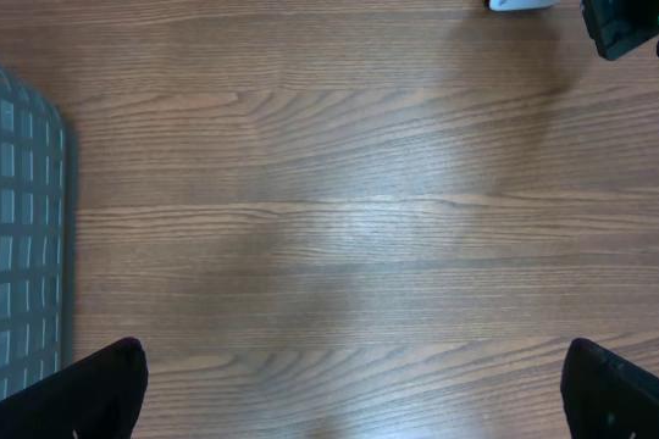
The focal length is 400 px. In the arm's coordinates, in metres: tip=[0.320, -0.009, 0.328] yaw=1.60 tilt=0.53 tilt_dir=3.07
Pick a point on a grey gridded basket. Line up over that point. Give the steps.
Grey gridded basket: pixel (16, 148)
Spot straight below the gripper: (325, 273)
Error right in the image ~ -0.261 m
Error up in the image ~ 0.107 m
Image right, in the arm's axes = (cos(yaw), sin(yaw)) = (cos(1.60), sin(1.60)) = (-0.029, 1.000)
Image up, in the arm's axes = (-sin(yaw), cos(yaw)) = (-1.000, -0.029)
Move = error right * image right + error up * image up = -0.261 * (-0.029, 1.000) + 0.107 * (-1.000, -0.029) = (-0.099, -0.264) m
Goal = tip + move = (0.320, -0.009) + (-0.099, -0.264) = (0.221, -0.273) m
Length of the move = sqrt((-0.099)**2 + (-0.264)**2) = 0.282 m
Lined up before moving (within 0.02 m)? 0.282 >= 0.02, so no
